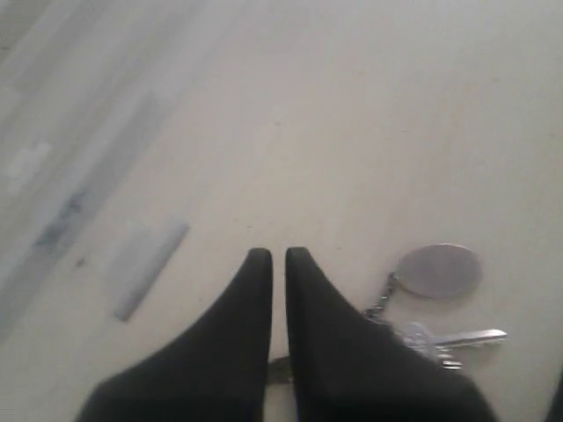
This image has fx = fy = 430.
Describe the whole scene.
Two dark gripper fingers reach in from the bottom over a pale, slightly blurry surface. Metal keys with a rounded grey tag lie beside and partly behind the fingers on the right. A thin grey stick-like object lies to the left, and greyish bands cross the upper left.
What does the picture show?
A dark gripper is over a pale surface, near a bunch of keys with a rounded tag.
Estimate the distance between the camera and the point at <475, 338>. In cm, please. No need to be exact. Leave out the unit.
19
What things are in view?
Keys, a round tag, a thin grey stick, dark gripper fingers, a pale surface
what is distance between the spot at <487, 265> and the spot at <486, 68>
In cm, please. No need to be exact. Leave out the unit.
11
